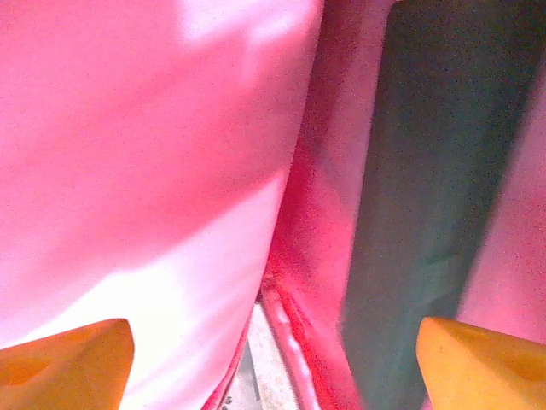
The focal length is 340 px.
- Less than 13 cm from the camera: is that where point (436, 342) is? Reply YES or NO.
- YES
